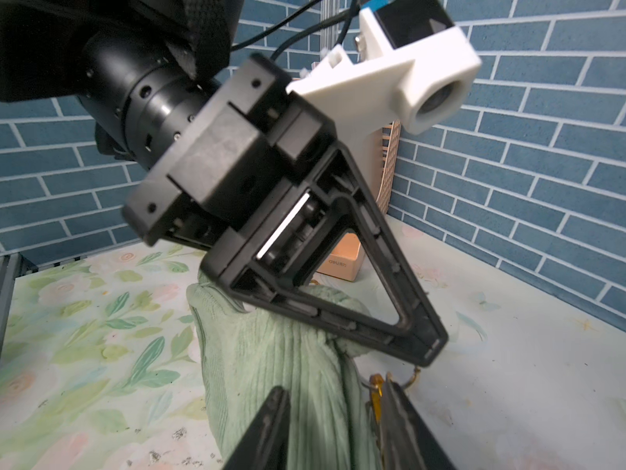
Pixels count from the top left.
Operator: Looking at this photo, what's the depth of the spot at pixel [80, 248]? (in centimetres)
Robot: 58.5
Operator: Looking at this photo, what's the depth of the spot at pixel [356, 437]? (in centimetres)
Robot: 10.1
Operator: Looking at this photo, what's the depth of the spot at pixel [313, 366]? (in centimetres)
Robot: 10.7
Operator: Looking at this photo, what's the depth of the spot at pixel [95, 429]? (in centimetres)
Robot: 27.8
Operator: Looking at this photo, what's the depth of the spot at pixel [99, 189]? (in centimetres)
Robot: 56.6
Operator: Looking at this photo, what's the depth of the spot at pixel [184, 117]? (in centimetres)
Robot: 10.9
